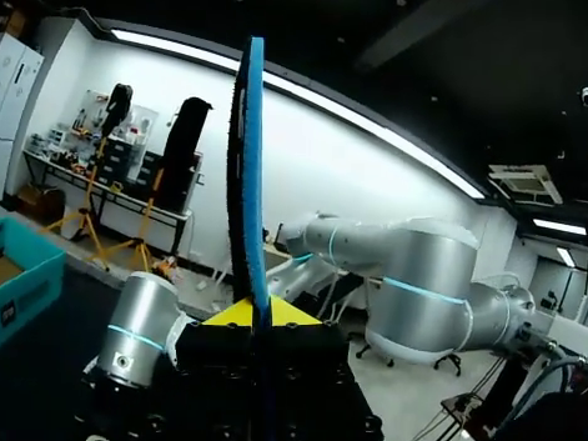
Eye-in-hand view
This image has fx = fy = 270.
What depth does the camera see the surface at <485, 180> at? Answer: The surface at <485, 180> lies at roughly 3.67 metres from the camera.
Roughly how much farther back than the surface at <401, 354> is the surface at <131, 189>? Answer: Relative to the surface at <401, 354>, the surface at <131, 189> is further back by 2.14 metres.
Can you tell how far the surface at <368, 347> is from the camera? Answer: The distance between the lens and the surface at <368, 347> is 2.70 metres.
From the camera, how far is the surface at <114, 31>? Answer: The distance between the lens and the surface at <114, 31> is 1.97 metres.
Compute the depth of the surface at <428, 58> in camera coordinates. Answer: The depth of the surface at <428, 58> is 2.32 metres.
